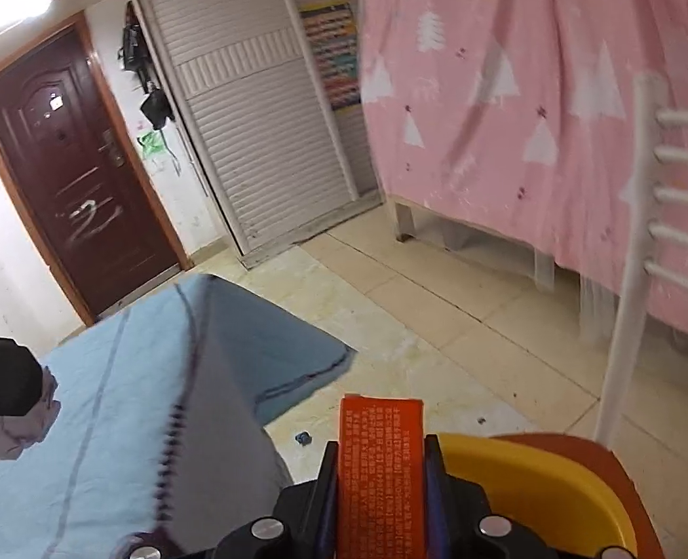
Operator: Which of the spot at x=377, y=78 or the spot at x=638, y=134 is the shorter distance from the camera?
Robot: The spot at x=638, y=134.
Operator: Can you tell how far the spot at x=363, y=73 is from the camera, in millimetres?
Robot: 1636 millimeters.
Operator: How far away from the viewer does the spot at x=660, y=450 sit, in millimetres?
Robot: 694 millimeters.
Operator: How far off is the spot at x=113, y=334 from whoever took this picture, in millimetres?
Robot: 316 millimeters.
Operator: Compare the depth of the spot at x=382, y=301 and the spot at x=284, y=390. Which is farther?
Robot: The spot at x=382, y=301.
